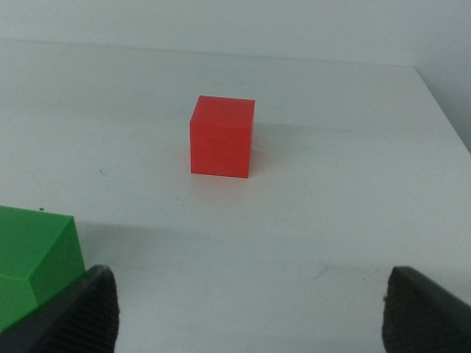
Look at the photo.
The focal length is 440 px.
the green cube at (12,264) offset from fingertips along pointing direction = 10.1 cm.
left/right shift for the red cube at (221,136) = Left 1.3 cm.
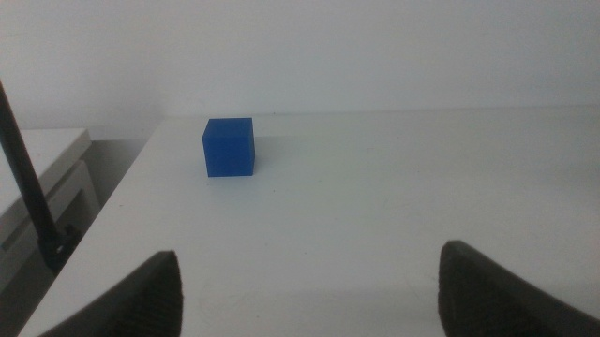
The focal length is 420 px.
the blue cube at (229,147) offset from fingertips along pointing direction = 34.9 cm.
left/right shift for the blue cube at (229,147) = Left 8.2 cm.
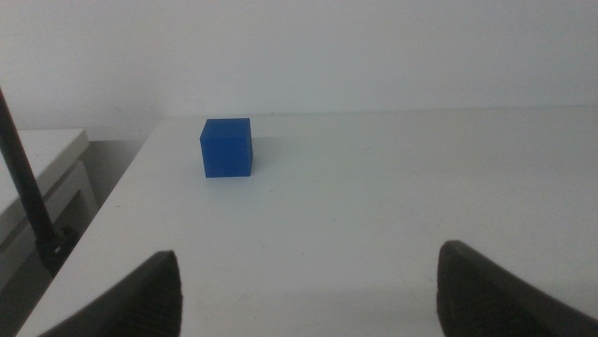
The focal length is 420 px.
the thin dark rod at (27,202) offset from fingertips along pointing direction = 31.0 cm.
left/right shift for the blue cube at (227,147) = Left 8.3 cm.
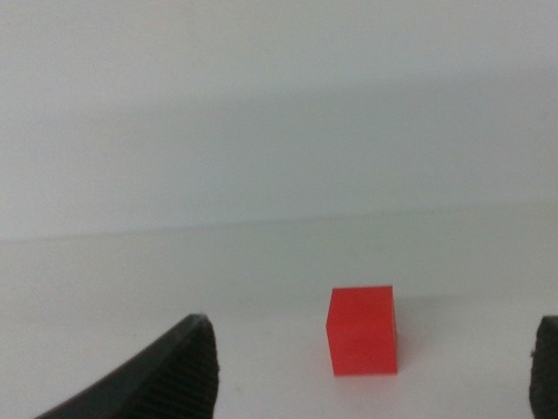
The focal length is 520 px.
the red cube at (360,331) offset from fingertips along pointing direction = 22.9 cm.
